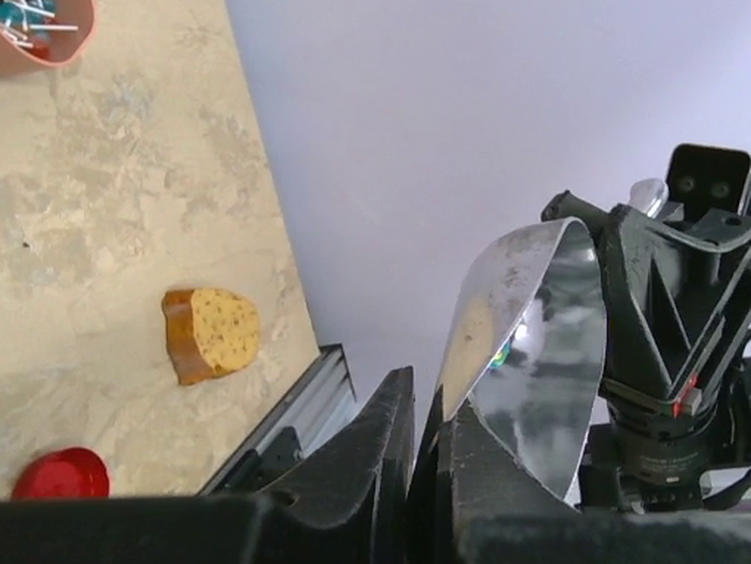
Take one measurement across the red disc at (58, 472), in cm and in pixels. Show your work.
Actual span ≈ 5.3 cm
Edges: (22, 473), (106, 472)
Span in pixels = √((106 − 22)² + (473 − 472)²) = 84 px
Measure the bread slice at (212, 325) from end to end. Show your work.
Actual span ≈ 8.0 cm
Edges: (208, 289), (218, 376)
Span in pixels = √((218 − 208)² + (376 − 289)²) = 88 px
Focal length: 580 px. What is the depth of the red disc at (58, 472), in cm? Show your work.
Depth = focal length × actual span / span in pixels = 580 × 5.3 / 84 = 36.6 cm
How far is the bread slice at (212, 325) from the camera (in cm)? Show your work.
Depth = focal length × actual span / span in pixels = 580 × 8.0 / 88 = 52.7 cm
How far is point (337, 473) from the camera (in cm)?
8.2
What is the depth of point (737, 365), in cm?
30.2
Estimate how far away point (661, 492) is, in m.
0.33
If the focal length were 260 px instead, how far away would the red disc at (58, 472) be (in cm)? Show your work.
Depth = focal length × actual span / span in pixels = 260 × 5.3 / 84 = 16.4 cm
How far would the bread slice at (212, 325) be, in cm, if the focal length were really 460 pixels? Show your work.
Depth = focal length × actual span / span in pixels = 460 × 8.0 / 88 = 41.8 cm
